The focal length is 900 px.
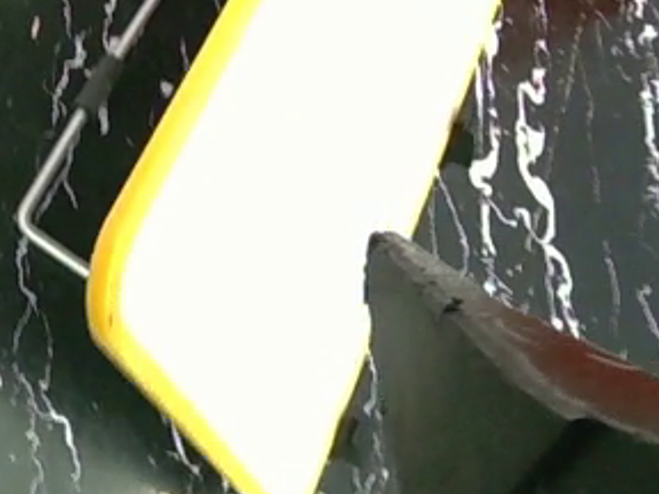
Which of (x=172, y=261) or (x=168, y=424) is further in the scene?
(x=168, y=424)

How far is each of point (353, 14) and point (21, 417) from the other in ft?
0.582

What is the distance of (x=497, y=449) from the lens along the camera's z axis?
94 millimetres

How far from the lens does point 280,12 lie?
0.706 feet

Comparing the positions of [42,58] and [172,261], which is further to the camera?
[42,58]

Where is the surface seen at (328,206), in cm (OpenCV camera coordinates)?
(-0.1, -1.3, 28.8)

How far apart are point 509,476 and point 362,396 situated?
1.064ft

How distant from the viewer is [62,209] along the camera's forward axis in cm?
32.2

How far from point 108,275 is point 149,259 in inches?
0.45

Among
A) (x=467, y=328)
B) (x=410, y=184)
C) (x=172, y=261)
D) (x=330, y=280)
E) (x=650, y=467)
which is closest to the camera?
(x=650, y=467)

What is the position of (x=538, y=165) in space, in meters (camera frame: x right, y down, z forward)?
(0.112, -0.046, 0.509)

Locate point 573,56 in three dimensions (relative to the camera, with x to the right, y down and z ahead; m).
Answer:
(0.140, -0.113, 0.541)

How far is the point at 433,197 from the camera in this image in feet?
1.485

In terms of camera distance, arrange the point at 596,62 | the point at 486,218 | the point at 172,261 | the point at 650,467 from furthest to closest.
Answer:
the point at 596,62
the point at 486,218
the point at 172,261
the point at 650,467

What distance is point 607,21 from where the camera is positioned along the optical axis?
1.864ft

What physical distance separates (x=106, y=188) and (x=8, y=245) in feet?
0.150

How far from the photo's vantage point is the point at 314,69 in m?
0.247

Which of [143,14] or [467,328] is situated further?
[143,14]

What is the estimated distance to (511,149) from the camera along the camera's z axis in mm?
496

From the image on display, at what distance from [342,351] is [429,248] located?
118 mm

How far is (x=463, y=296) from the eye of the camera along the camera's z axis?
12.5 centimetres

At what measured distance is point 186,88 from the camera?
195 millimetres
